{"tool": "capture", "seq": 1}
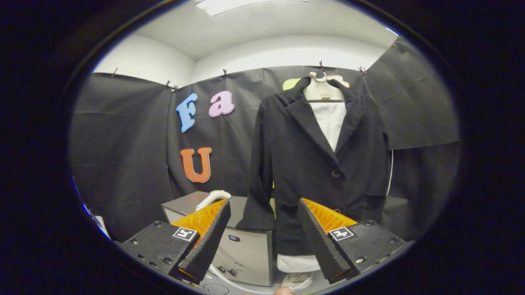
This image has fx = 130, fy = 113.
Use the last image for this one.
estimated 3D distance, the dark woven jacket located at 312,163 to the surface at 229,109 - 735 millimeters
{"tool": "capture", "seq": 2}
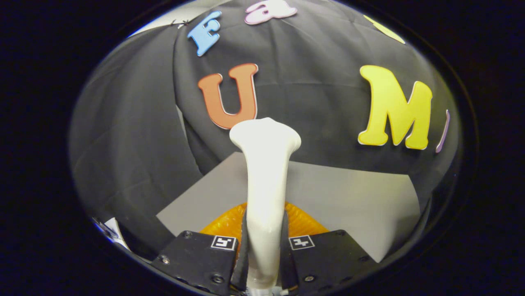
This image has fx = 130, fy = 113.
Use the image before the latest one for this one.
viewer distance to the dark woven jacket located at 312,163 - 316 millimeters
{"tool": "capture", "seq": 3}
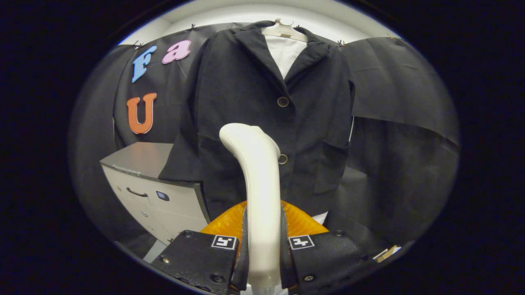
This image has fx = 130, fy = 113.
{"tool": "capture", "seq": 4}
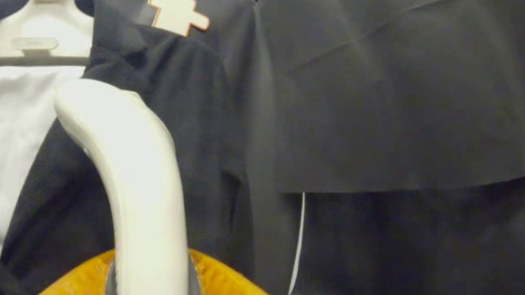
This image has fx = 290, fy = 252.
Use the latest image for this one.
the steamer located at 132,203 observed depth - 102 millimeters
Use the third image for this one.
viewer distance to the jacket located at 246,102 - 231 millimeters
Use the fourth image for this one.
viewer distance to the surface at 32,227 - 152 millimeters
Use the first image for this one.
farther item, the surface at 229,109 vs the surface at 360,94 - The surface at 229,109
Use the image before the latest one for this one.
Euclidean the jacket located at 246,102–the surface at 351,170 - 880 millimeters
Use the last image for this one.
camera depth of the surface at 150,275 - 89 millimeters
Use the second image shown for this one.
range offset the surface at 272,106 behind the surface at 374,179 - 250 millimeters
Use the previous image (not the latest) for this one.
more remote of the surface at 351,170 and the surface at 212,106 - The surface at 351,170
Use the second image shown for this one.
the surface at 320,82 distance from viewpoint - 340 millimeters
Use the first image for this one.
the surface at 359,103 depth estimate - 308 millimeters
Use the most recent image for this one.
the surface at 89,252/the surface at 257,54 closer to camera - The surface at 89,252
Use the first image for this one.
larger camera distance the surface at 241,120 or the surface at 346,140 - The surface at 241,120
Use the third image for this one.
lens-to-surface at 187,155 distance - 289 millimeters
